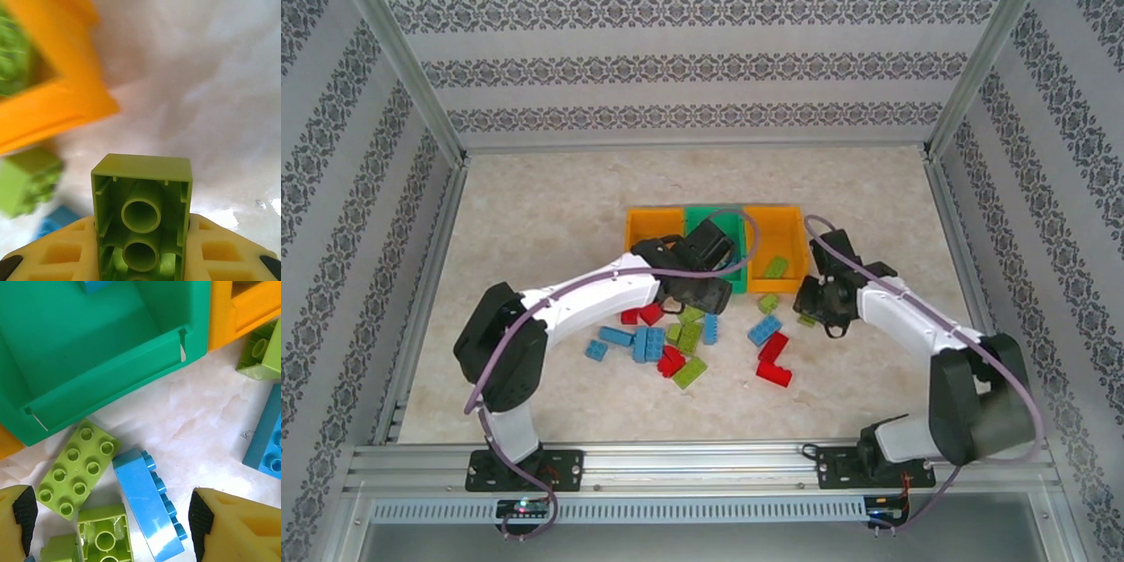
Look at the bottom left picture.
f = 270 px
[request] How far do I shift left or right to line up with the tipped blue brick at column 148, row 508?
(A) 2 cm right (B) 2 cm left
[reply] (A)
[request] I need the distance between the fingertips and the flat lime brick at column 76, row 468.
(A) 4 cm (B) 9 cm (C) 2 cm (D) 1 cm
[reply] (B)
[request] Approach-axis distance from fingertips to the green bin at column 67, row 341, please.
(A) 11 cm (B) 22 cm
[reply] (A)
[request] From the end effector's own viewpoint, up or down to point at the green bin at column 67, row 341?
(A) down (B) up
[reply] (B)
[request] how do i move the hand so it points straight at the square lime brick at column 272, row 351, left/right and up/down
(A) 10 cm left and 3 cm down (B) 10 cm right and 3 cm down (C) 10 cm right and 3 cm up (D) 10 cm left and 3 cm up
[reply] (C)
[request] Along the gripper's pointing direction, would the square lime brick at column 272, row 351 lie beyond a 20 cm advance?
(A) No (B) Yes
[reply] (A)
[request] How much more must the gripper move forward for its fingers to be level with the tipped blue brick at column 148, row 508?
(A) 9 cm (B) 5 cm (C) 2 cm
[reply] (B)
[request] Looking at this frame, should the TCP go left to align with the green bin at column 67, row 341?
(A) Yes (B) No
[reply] (A)
